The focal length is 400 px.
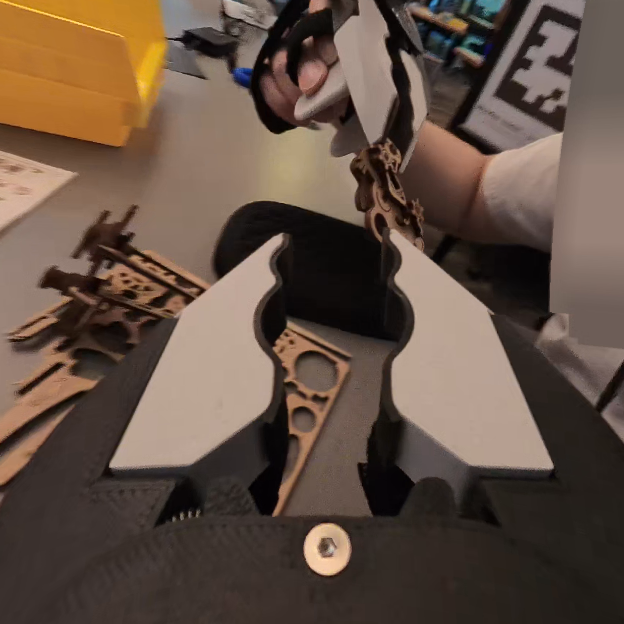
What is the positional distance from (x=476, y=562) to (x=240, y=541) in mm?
30

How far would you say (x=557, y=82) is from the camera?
59.2 cm

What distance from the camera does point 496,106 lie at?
0.676m

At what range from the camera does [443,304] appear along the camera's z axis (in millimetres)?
96

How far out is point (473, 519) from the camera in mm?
67

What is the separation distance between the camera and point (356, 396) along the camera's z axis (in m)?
0.263

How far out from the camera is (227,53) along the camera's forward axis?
788 millimetres

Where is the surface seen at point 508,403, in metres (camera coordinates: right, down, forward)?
(0.037, 0.016, 0.073)

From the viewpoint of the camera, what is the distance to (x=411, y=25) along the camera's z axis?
23.9 centimetres

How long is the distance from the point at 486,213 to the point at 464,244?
4.851 feet

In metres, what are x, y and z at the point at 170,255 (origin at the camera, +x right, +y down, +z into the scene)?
(-0.102, -0.045, 0.300)

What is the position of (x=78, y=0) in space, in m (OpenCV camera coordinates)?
(-0.257, -0.350, 0.430)

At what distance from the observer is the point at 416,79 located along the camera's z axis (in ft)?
0.694

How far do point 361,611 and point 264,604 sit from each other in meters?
0.011

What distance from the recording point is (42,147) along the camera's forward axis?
34.4cm

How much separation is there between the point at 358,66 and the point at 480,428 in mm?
162
